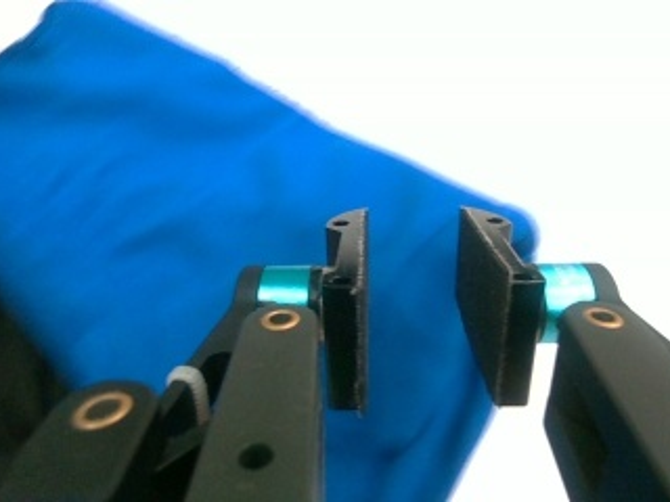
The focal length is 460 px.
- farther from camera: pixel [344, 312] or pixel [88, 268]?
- Pixel [88, 268].
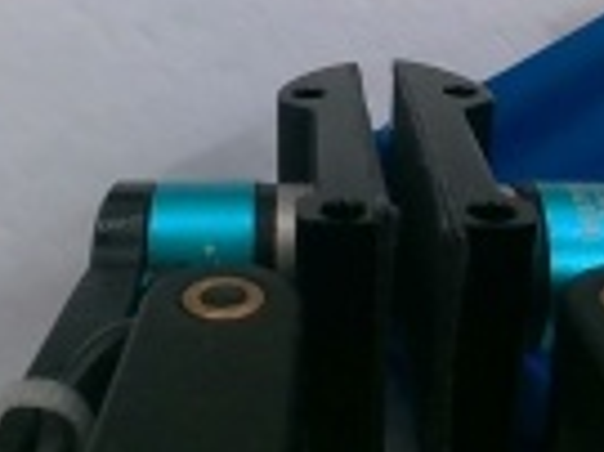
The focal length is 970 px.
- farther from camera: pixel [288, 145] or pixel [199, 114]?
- Pixel [199, 114].
